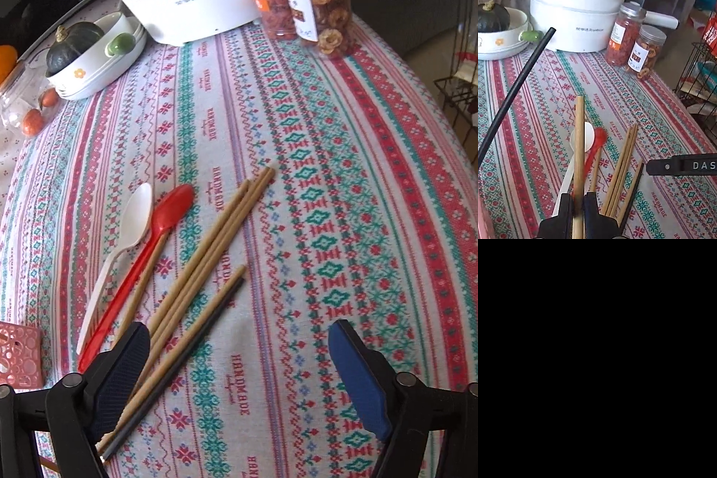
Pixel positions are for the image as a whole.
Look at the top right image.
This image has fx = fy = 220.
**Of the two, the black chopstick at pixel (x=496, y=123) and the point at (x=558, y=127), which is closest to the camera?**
the black chopstick at pixel (x=496, y=123)

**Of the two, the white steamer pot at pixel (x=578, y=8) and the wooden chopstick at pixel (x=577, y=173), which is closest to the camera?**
the wooden chopstick

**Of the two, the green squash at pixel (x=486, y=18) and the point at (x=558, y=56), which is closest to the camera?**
the green squash at pixel (x=486, y=18)

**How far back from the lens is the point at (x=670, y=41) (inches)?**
~61.9 in

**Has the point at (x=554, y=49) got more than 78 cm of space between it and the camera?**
no

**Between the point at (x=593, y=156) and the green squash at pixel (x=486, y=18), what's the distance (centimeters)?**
~34.6 cm

